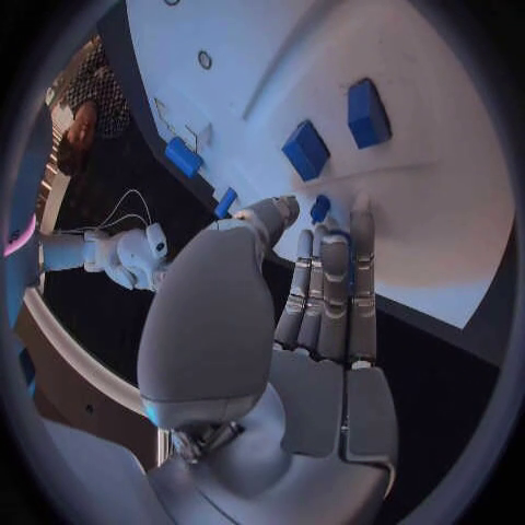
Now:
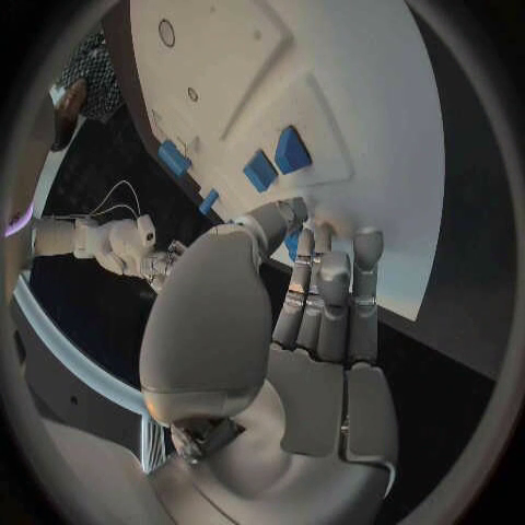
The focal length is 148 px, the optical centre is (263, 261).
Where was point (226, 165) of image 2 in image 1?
[249, 155]
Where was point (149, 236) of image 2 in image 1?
[159, 246]
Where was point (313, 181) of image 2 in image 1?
[385, 165]
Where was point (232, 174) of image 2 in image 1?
[257, 165]
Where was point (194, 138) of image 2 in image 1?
[206, 125]
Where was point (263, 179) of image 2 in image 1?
[314, 162]
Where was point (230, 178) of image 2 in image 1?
[253, 172]
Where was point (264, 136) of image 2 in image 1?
[314, 100]
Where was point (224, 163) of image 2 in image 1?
[246, 152]
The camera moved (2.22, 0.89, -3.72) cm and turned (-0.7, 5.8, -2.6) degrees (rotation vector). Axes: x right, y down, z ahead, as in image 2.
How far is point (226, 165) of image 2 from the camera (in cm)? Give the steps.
Same point in image 1: (249, 155)
Lens distortion: too large to triangulate
Depth ≈ 16.3 cm
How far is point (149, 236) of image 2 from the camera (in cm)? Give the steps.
Same point in image 1: (159, 246)
Lens distortion: too large to triangulate
Depth ≈ 27.2 cm
